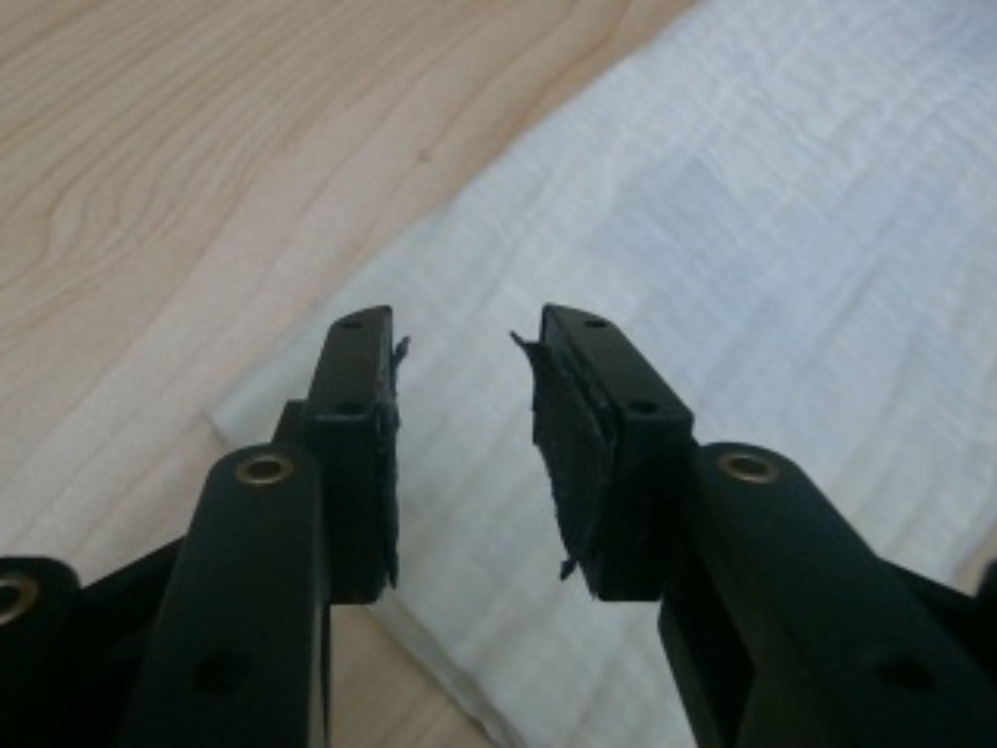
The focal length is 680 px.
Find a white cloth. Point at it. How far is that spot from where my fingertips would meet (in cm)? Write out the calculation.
Where the fingertips would meet: at (481, 386), depth ≈ 11.2 cm
White cloth: at (792, 194), depth ≈ 18.4 cm
Forward = object depth − fingertip depth = 18.4 − 11.2 = 7.2 cm
Right of the fingertips ≈ 9.2 cm
Down from the fingertips ≈ -5.1 cm
Straight-line distance = √(forward² + right² + down²) = √(7.2² + 9.2² + (-5.1)²) = 12.7 cm
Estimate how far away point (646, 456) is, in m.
0.08
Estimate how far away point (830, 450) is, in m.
0.16
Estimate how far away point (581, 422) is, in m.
0.09
